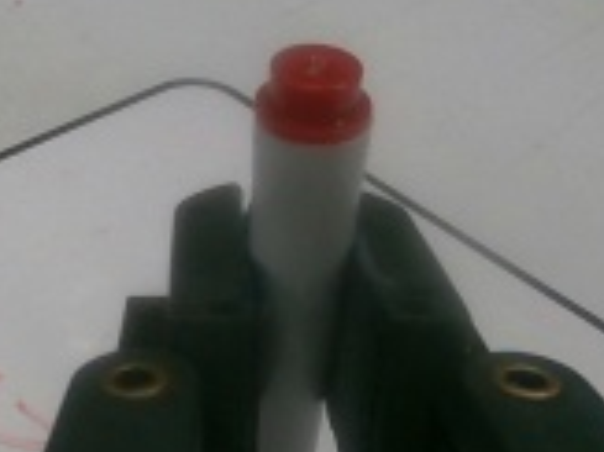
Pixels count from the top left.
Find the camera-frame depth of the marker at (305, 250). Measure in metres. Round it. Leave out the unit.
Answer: 0.09
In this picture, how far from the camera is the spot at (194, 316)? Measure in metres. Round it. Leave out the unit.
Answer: 0.08
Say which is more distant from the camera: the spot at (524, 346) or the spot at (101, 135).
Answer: spot at (101, 135)
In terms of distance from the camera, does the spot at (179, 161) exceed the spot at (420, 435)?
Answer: Yes
